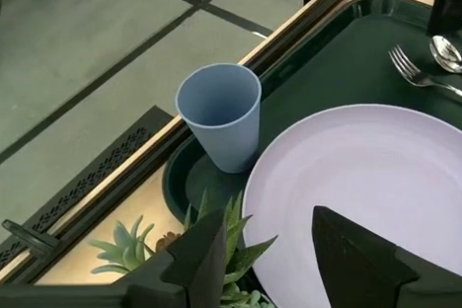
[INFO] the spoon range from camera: 42.6 cm
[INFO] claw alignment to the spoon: Right: 26.6 cm, then up: 5.2 cm
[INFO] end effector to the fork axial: 33.0 cm
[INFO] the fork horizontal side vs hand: Right
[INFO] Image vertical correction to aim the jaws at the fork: Up
